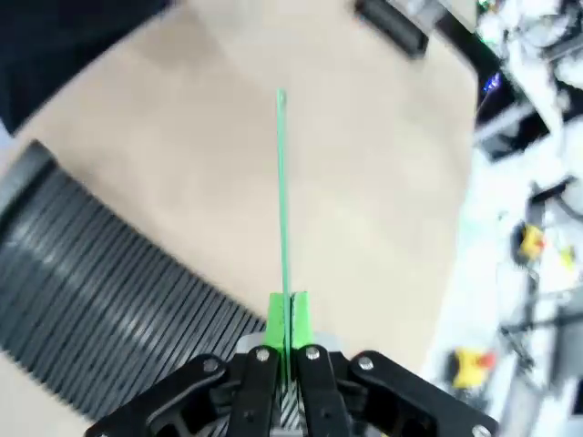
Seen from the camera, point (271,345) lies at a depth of 11.6 cm.
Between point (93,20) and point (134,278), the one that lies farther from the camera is point (93,20).
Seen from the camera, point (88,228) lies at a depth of 26.6 cm.
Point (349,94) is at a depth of 50.2 cm.
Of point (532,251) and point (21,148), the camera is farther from point (532,251).
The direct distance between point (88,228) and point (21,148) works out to 13.9 cm.
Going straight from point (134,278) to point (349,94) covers 41.8 cm.
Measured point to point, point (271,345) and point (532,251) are 106.9 cm apart.
